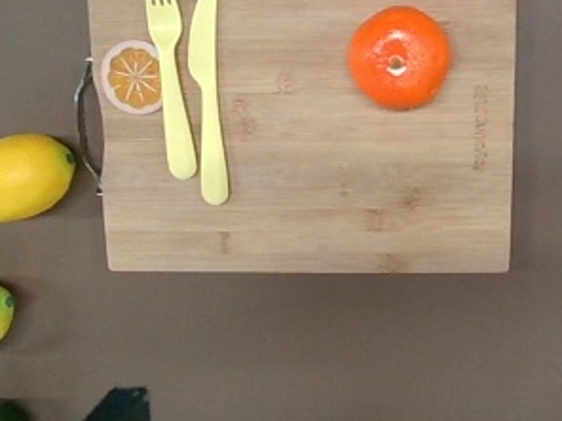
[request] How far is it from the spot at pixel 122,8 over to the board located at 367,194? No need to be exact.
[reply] Close to 237 mm.
